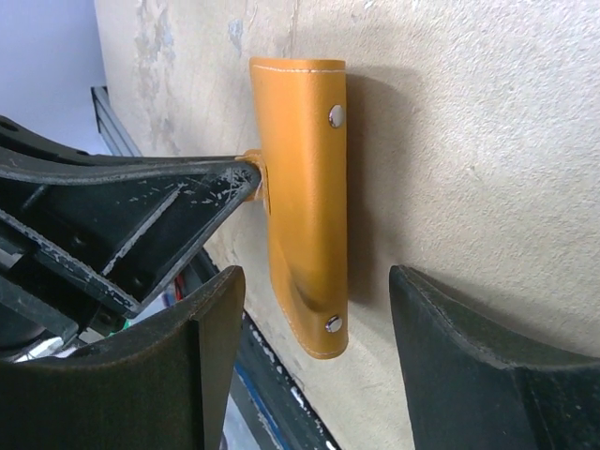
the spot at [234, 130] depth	24cm
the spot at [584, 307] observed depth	10cm
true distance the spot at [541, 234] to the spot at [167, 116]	31cm
